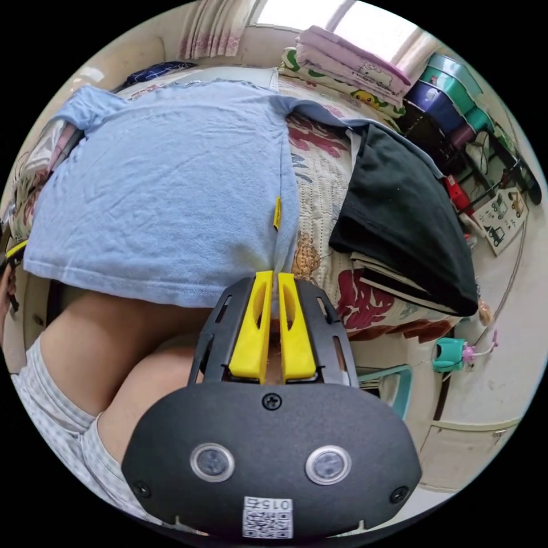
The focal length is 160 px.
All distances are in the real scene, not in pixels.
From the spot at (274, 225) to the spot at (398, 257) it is 17.1 cm.
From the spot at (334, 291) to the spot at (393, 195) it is 18.0 cm.
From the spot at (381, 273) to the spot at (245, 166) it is 24.6 cm.
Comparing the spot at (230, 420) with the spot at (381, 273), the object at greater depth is the spot at (381, 273).
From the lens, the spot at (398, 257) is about 17.9 cm away.
